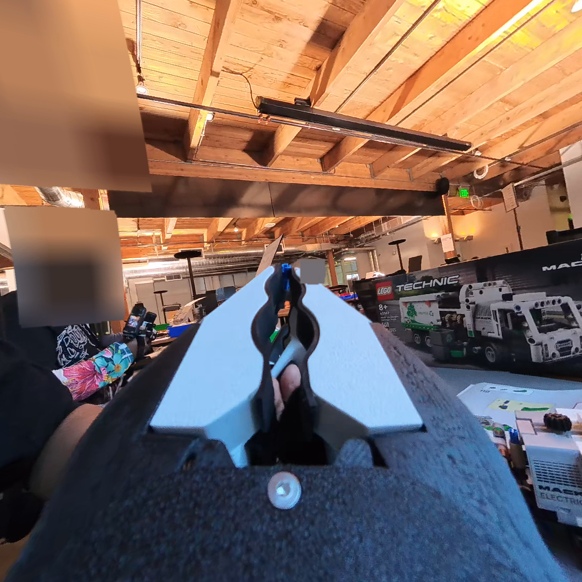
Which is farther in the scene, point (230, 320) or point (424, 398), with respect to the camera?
point (230, 320)

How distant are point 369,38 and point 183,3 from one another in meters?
1.630

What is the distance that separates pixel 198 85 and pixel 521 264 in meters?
3.703

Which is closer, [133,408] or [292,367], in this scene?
[133,408]

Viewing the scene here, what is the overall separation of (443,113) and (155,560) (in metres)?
5.717

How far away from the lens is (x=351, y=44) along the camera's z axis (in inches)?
109.36

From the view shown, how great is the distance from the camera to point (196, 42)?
269.4cm

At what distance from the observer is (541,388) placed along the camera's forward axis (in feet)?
1.227

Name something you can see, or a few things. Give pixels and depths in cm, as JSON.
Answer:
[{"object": "black track light", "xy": [362, 122], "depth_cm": 370.2}]

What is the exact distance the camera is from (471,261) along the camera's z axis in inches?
18.77

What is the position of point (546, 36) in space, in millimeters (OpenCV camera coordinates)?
(2920, -2894, 3298)

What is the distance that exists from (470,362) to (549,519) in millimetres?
352

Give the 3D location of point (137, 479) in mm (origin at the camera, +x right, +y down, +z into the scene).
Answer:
(-30, 37, 53)

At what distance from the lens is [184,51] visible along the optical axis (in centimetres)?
274.6

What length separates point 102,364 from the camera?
31.93 inches

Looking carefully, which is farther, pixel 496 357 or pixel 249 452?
pixel 496 357

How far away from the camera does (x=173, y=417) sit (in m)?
0.065

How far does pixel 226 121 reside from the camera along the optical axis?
3728 millimetres
